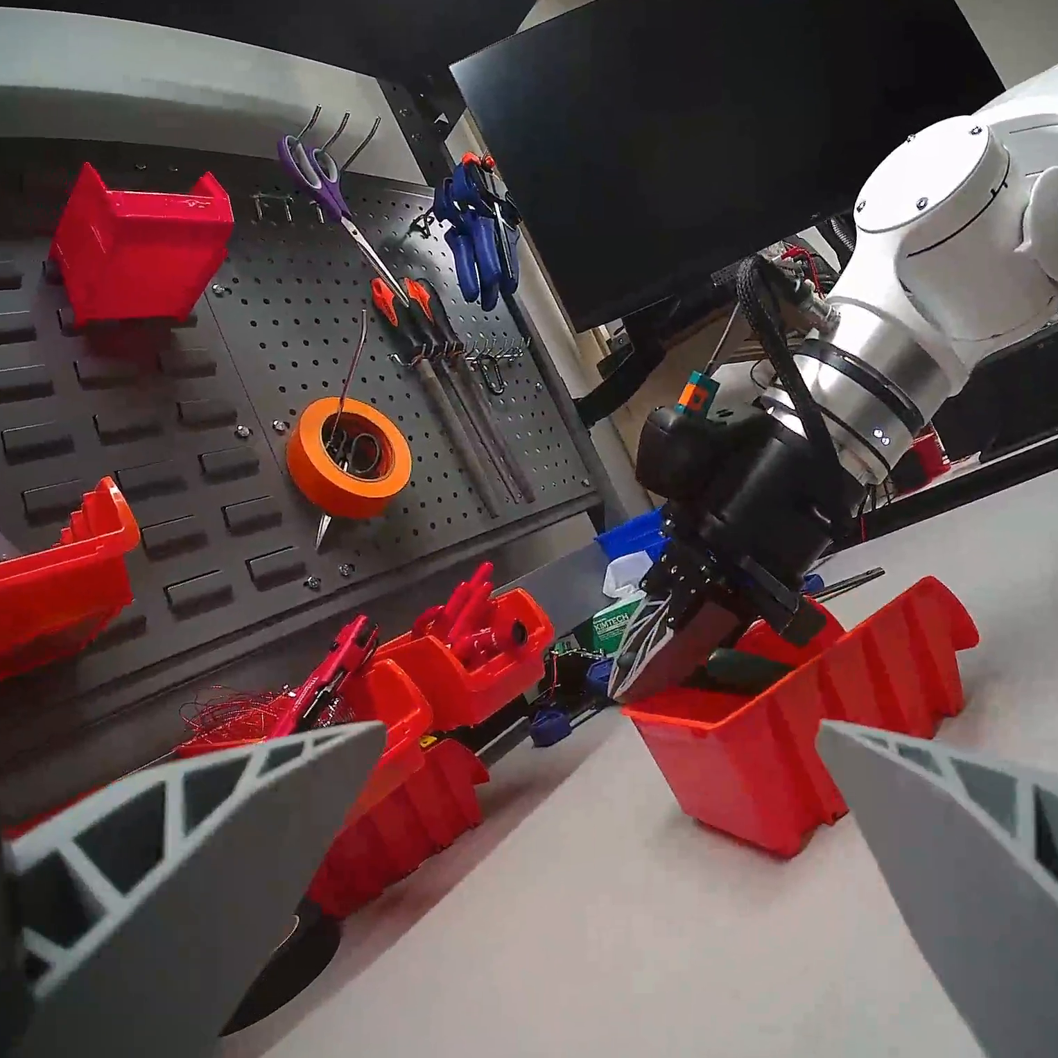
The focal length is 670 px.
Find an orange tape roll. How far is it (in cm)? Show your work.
Location: (337, 492)
Edge pixels: (298, 418), (394, 497)
Apparent size = sqrt((394 - 298)**2 + (497 - 418)**2) = 124 px
Physical size ~ 11.3 cm
Distance from the camera = focal length * physical size / apparent size = 670 * 11.3 / 124 = 61.1 cm
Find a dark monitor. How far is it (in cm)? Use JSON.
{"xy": [707, 110], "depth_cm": 72.3}
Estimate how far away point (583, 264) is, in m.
0.748
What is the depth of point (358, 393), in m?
0.708
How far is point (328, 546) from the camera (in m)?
0.621
